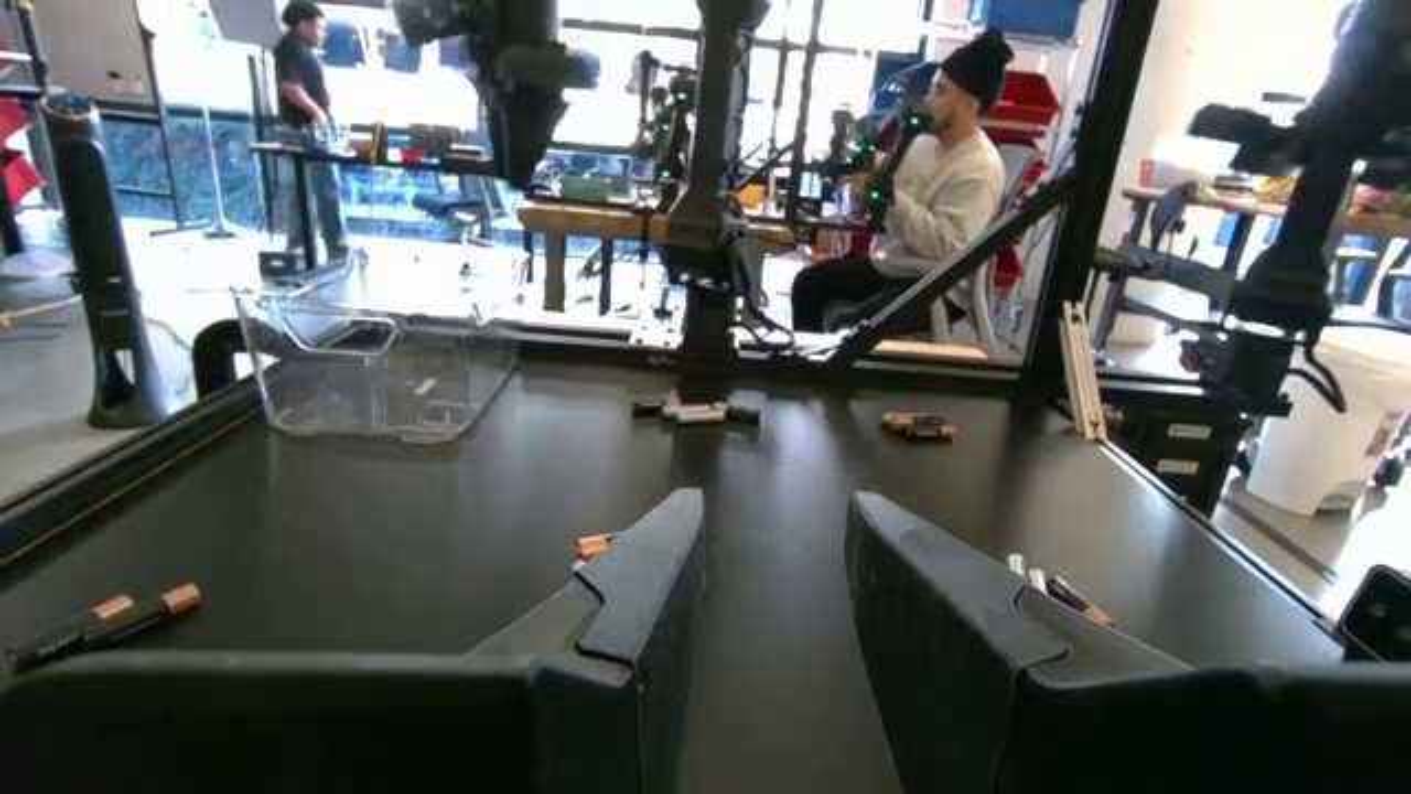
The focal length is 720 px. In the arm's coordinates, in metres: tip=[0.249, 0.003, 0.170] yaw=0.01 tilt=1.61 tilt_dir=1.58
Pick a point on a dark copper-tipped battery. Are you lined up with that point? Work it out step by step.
Dark copper-tipped battery: at (47, 649)
Spot straight below the gripper: below the picture
Gap right in the picture ≈ -0.303 m
Gap up in the picture ≈ 0.174 m
Picture right, in the arm's axes = (cos(yaw), sin(yaw)) = (cos(0.01), sin(0.01)) = (1.000, 0.010)
Picture up, in the arm's axes = (-sin(yaw), cos(yaw)) = (-0.010, 1.000)
Move = gap right * picture right + gap up * picture up = -0.303 * (1.000, 0.010) + 0.174 * (-0.010, 1.000) = (-0.305, 0.171) m
Target = tip + move = (0.249, 0.003) + (-0.305, 0.171) = (-0.056, 0.174) m
Length of the move = sqrt((-0.305)^2 + 0.171^2) = 0.350 m
Lined up (within 0.02 m)? 0.350 >= 0.02, so no
